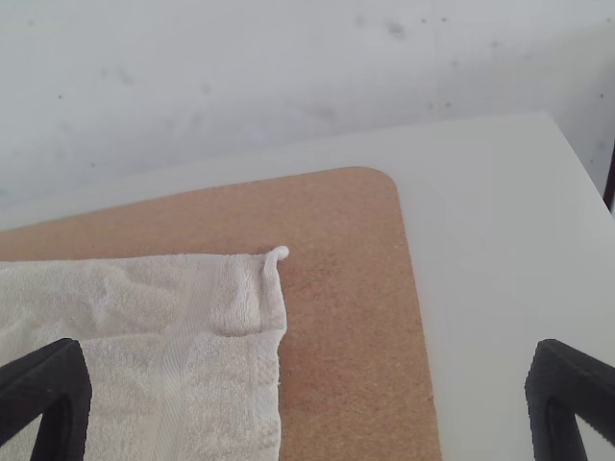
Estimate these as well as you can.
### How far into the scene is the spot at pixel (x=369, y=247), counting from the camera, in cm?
40.6 cm.

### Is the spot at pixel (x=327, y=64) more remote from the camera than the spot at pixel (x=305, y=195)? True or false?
True.

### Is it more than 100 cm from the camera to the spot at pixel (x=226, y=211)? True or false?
False.

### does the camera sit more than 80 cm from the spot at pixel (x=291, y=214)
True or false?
False.

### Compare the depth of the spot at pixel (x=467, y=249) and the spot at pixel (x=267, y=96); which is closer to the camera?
The spot at pixel (x=467, y=249).

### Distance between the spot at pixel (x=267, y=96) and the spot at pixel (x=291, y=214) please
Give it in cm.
37.6 cm.

